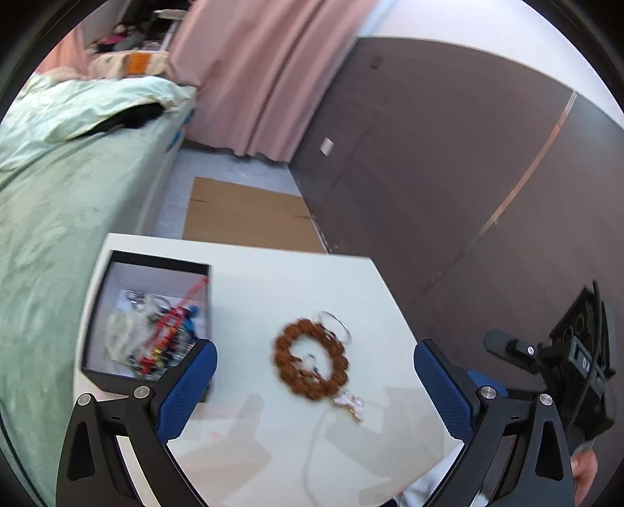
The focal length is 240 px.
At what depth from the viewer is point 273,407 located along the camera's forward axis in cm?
19.7

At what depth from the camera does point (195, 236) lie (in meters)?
0.864

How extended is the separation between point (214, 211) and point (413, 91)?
102.0cm

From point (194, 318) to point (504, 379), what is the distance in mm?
685

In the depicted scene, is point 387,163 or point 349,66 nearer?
point 387,163

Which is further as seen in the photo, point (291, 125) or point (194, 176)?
point (291, 125)

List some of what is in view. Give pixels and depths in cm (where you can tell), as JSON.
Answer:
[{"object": "thin silver ring", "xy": [336, 325]}, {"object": "dark wall", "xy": [449, 176], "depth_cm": 62.5}, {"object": "brown bead bracelet", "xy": [310, 365]}, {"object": "black box", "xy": [150, 320], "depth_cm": 17.2}, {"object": "white table", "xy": [273, 281], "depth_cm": 30.4}, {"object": "pink curtain", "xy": [265, 70], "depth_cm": 100.4}]

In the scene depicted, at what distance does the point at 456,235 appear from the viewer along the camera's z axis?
607mm

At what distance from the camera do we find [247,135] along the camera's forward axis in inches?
51.43

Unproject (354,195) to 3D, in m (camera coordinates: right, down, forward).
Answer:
(0.178, -0.335, 1.017)

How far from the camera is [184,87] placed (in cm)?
86.5

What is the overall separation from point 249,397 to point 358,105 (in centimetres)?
130.8

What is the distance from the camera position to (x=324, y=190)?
123.0 centimetres

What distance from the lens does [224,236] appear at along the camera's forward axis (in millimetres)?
934

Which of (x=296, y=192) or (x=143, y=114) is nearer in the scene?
(x=143, y=114)

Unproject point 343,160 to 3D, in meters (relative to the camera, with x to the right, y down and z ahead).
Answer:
(0.143, -0.556, 1.106)

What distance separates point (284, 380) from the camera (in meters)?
0.221

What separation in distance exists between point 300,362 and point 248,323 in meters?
0.068
